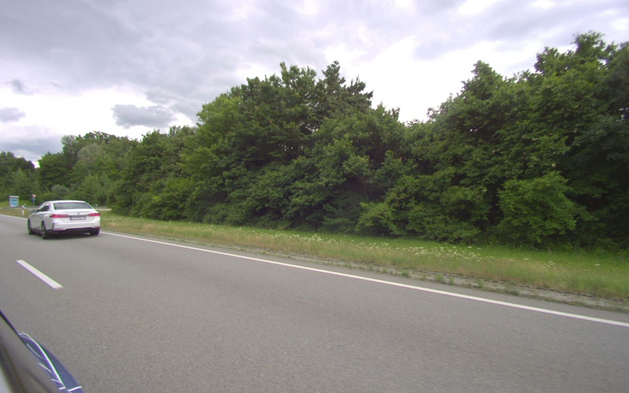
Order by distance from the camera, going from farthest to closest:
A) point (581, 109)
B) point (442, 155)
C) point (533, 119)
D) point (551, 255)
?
1. point (442, 155)
2. point (533, 119)
3. point (581, 109)
4. point (551, 255)

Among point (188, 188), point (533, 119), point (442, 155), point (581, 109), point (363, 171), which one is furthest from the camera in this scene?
point (188, 188)

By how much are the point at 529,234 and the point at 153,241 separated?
13764mm

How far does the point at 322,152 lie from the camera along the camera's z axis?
802 inches

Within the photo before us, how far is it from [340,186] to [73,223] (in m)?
13.1

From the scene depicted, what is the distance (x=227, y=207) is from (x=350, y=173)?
48.5ft

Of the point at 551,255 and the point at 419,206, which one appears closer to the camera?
the point at 551,255

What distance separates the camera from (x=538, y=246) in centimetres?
1250

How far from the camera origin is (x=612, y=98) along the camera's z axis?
1136 centimetres

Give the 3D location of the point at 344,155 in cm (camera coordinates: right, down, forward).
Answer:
(160, -216, 1789)

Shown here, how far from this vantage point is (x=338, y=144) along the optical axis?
20.5 metres

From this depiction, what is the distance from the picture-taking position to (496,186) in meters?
14.2

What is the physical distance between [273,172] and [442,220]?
13.2 meters

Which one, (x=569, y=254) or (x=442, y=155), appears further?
(x=442, y=155)

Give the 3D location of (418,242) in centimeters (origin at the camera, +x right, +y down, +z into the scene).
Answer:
(466, 200, 1497)

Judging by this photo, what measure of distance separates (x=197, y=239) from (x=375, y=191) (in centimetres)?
1157

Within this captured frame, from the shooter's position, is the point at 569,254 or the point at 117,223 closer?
the point at 569,254

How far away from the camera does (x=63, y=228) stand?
11191 mm

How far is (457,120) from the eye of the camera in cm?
1508

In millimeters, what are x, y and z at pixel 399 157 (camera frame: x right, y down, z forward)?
(4801, -2164, 18843)

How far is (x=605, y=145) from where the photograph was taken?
11074 millimetres

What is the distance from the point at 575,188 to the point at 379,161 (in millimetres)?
10593

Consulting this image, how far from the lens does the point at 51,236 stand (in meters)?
11.9
